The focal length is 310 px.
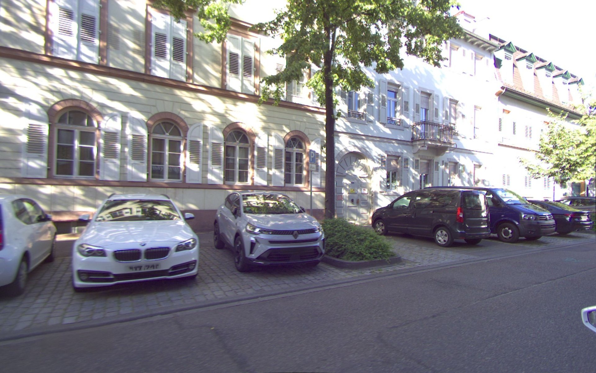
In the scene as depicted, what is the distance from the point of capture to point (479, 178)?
2092 cm

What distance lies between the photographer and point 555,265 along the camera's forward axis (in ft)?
22.3

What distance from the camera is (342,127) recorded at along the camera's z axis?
14792 mm

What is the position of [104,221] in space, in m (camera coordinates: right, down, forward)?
(-3.40, 0.54, 5.31)

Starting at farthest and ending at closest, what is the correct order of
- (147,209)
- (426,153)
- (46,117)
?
(426,153) > (46,117) > (147,209)

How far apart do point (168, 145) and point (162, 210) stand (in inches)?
176

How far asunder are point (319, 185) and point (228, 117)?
4940 millimetres

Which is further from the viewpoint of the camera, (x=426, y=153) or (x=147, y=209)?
(x=426, y=153)

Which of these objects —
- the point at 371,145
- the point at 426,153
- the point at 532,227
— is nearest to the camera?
the point at 532,227

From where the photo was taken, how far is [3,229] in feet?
14.2

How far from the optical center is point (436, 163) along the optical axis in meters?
18.5

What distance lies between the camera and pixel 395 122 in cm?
1672

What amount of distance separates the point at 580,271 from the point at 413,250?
337 cm

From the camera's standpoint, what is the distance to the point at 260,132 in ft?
41.5

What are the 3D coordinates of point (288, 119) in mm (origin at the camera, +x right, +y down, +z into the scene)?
(-528, -2914, 13349)

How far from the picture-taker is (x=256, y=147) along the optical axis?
41.2 ft

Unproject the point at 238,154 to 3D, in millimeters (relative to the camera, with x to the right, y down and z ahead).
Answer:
(-2642, -1411, 13027)

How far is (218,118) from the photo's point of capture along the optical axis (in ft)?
38.8

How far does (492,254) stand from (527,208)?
3552 mm

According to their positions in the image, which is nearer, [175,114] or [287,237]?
[287,237]

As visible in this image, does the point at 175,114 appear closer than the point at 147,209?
No

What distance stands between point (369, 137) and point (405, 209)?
5.87 metres

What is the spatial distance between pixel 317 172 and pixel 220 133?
4.69 m
